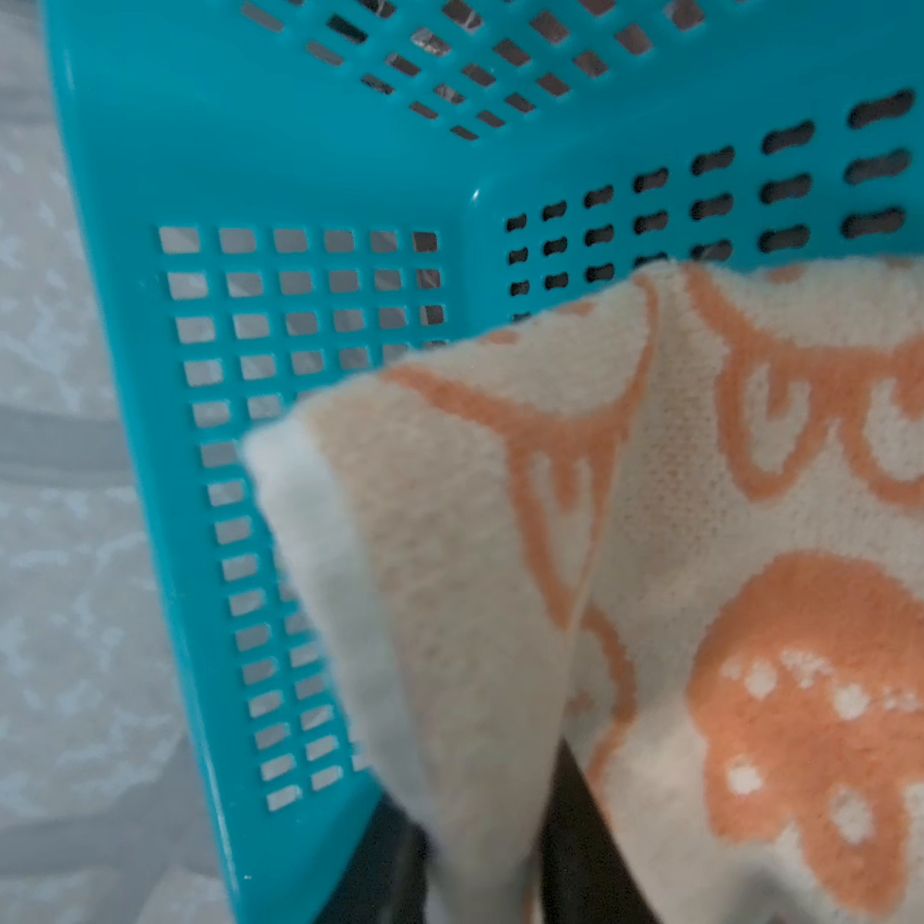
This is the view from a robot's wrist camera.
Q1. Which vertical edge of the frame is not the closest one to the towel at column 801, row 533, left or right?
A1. left

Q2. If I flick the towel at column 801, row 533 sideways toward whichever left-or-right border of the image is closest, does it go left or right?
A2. right

